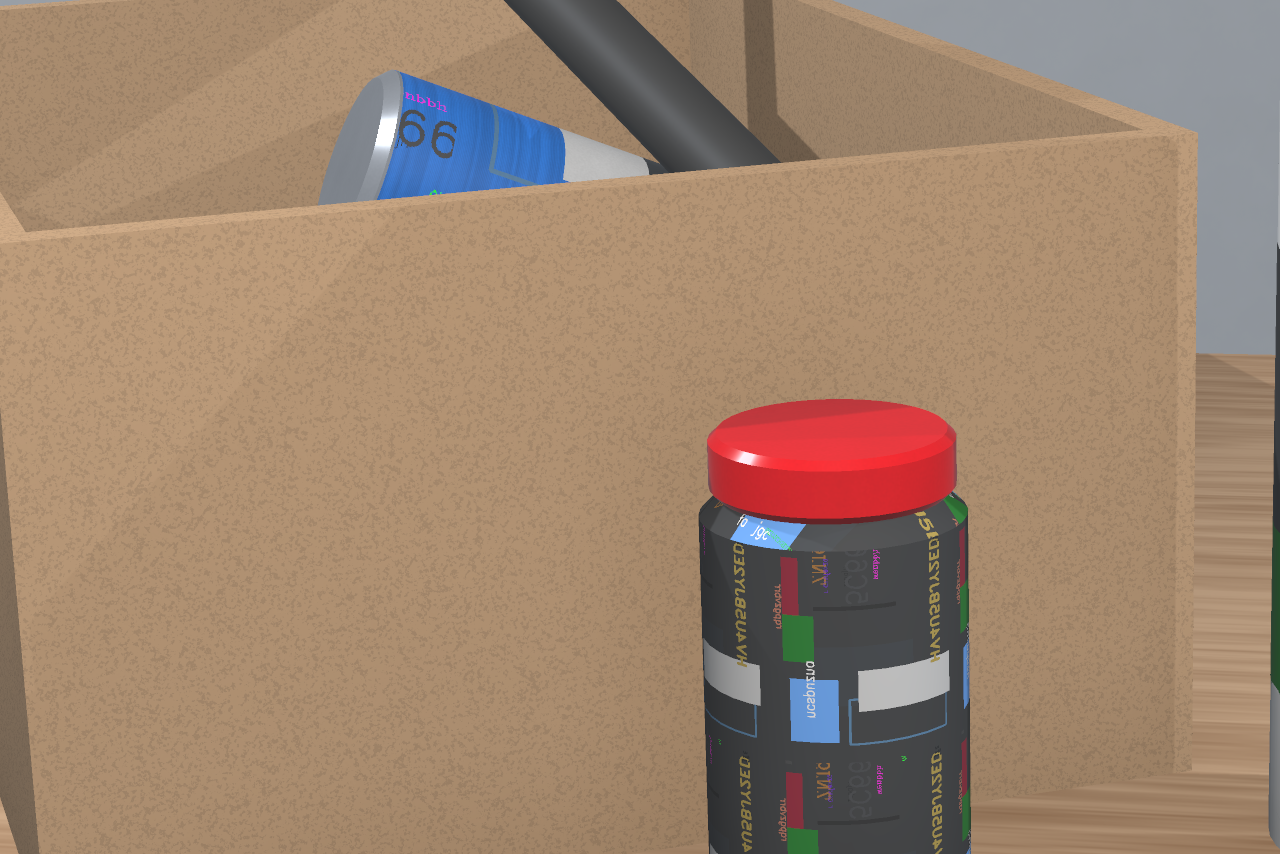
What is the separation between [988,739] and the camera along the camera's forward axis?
0.862 m

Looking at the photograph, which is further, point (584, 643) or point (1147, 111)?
point (1147, 111)

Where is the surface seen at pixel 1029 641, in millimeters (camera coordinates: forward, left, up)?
(859, -100, -55)

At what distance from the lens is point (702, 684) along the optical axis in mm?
835

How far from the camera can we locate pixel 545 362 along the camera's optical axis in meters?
0.802

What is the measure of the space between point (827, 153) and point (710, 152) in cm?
14.9

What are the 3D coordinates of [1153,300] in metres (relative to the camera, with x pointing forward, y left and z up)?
(0.845, -0.130, 0.032)

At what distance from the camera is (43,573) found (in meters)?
0.779

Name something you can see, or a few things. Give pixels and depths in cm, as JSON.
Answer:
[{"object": "jar", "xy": [835, 632], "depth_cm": 75.8}]

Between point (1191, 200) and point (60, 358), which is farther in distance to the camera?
point (1191, 200)

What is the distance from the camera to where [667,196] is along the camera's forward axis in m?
0.801

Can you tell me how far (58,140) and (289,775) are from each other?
400 mm

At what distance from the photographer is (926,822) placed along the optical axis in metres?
0.776

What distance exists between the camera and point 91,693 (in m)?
0.789

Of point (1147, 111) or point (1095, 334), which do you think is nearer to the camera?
point (1095, 334)

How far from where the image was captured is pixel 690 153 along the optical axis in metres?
0.937

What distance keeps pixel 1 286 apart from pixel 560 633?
0.531 ft

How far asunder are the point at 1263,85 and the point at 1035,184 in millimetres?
2746
